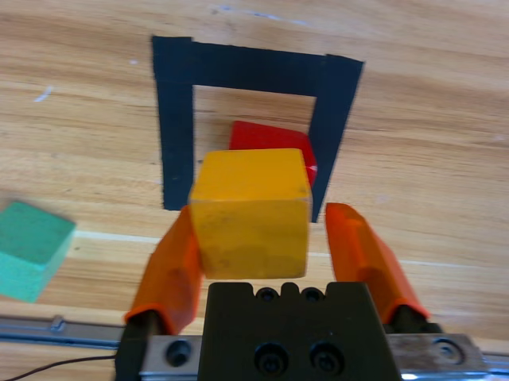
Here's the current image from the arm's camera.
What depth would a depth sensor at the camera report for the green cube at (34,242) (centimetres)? 18.9 centimetres.
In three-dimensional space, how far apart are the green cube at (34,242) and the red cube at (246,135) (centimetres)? 14.6 centimetres.
